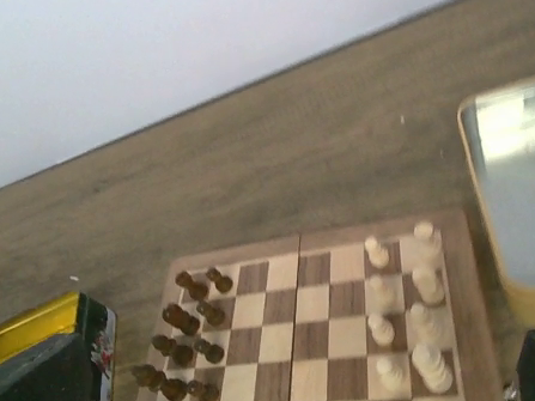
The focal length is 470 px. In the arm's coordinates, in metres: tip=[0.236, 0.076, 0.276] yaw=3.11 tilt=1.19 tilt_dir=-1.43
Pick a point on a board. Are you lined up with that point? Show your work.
Board: at (314, 368)
Where the gripper would land if lowered straight down: below the picture
Error right in the picture: about -0.093 m
Error up in the picture: about 0.094 m
Picture right, in the arm's axes = (cos(yaw), sin(yaw)) = (cos(3.11), sin(3.11)) = (-1.000, 0.032)
Picture up, in the arm's axes = (-sin(yaw), cos(yaw)) = (-0.032, -1.000)
Move = error right * picture right + error up * picture up = -0.093 * (-1.000, 0.032) + 0.094 * (-0.032, -1.000) = (0.090, -0.097) m
Target = tip + move = (0.236, 0.076) + (0.090, -0.097) = (0.326, -0.021) m
Distance to move = sqrt(0.090^2 + (-0.097)^2) = 0.132 m
Lined up (within 0.02 m)? 0.132 >= 0.02, so no
